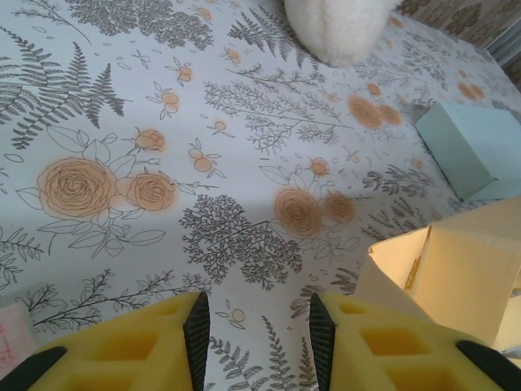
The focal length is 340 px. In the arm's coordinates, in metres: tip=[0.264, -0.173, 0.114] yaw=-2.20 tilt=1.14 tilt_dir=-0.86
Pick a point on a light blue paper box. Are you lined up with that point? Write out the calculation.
Light blue paper box: at (481, 147)
Going straight down, the gripper lands at: (170, 363)
Error right in the image ≈ 0.282 m
Error up in the image ≈ 0.209 m
Image right, in the arm's axes = (cos(yaw), sin(yaw)) = (cos(-2.20), sin(-2.20)) = (-0.589, -0.808)
Image up, in the arm's axes = (-sin(yaw), cos(yaw)) = (0.808, -0.589)
Move = error right · image right + error up · image up = 0.282 · (-0.589, -0.808) + 0.209 · (0.808, -0.589) = (0.003, -0.351) m
Goal = tip + move = (0.264, -0.173) + (0.003, -0.351) = (0.267, -0.524) m
Distance to move = √(0.003² + (-0.351)²) = 0.351 m
Lined up (within 0.02 m)? 0.351 ≥ 0.02, so no
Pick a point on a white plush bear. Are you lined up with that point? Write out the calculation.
White plush bear: at (337, 10)
Going straight down, the gripper lands at: (170, 363)
Error right in the image ≈ 0.098 m
Error up in the image ≈ 0.293 m
Image right, in the arm's axes = (cos(yaw), sin(yaw)) = (cos(-2.20), sin(-2.20)) = (-0.589, -0.808)
Image up, in the arm's axes = (-sin(yaw), cos(yaw)) = (0.808, -0.589)
Move = error right · image right + error up · image up = 0.098 · (-0.589, -0.808) + 0.293 · (0.808, -0.589) = (0.179, -0.252) m
Goal = tip + move = (0.264, -0.173) + (0.179, -0.252) = (0.443, -0.425) m
Distance to move = √(0.179² + (-0.252)²) = 0.309 m
Lined up (within 0.02 m)? 0.309 ≥ 0.02, so no
